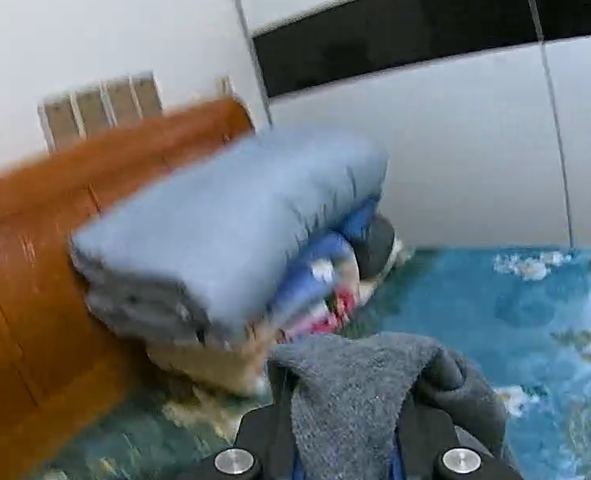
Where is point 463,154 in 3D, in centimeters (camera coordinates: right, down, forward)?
(53.7, -27.8, 148.9)

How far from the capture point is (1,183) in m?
1.026

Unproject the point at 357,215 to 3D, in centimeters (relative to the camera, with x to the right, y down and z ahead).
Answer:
(15.9, -6.4, 126.1)

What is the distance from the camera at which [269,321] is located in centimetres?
100.2

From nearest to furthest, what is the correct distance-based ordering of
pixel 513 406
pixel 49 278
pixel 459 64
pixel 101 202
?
pixel 513 406 < pixel 49 278 < pixel 101 202 < pixel 459 64

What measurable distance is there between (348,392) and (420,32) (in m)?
1.528

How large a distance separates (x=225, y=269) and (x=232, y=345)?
139mm

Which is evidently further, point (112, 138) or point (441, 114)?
point (441, 114)

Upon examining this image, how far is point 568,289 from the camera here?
3.247ft

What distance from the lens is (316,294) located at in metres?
1.095

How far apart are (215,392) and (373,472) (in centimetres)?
105.4

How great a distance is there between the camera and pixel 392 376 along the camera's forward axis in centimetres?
9.6

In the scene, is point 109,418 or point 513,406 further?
point 109,418

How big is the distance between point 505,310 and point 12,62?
141.3 centimetres

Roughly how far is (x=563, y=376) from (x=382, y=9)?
4.024 feet

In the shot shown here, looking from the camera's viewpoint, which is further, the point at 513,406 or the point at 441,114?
the point at 441,114

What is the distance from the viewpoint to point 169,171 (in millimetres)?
1347

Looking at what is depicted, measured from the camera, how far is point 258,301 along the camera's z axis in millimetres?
898

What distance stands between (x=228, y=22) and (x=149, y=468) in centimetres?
156.7

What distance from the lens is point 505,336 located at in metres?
0.931

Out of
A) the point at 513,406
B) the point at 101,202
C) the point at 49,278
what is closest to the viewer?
the point at 513,406

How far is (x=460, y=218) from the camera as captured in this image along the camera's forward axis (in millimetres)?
1574

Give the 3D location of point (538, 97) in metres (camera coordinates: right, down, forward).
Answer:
(0.711, -0.427, 1.281)
